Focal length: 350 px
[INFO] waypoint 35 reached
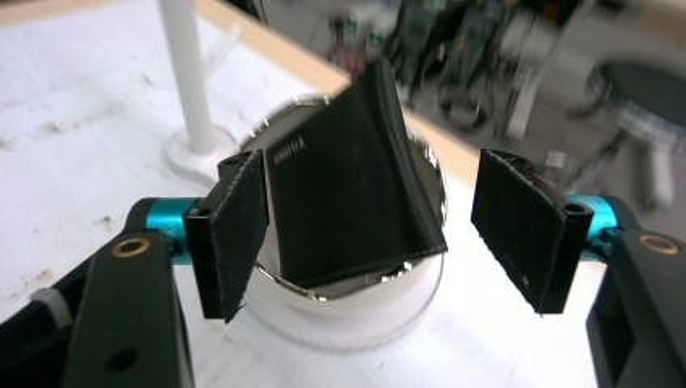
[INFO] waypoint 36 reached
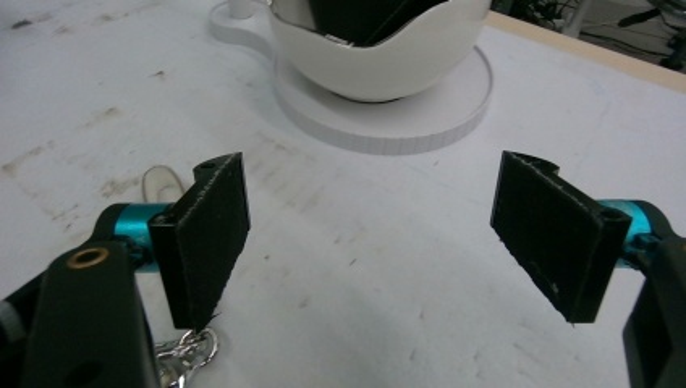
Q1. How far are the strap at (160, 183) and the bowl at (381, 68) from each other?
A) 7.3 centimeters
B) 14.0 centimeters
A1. B) 14.0 centimeters

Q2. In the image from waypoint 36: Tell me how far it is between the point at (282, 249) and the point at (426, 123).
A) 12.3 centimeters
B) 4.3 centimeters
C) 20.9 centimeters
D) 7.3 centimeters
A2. A) 12.3 centimeters

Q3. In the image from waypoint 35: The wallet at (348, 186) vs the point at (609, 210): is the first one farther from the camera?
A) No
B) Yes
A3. B) Yes

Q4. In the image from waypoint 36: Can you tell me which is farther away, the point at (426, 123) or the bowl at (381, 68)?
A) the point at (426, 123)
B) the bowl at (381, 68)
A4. A) the point at (426, 123)

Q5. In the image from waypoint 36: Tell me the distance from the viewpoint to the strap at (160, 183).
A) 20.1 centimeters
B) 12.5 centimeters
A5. A) 20.1 centimeters

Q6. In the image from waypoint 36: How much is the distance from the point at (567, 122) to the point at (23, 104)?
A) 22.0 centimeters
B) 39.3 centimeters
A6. B) 39.3 centimeters

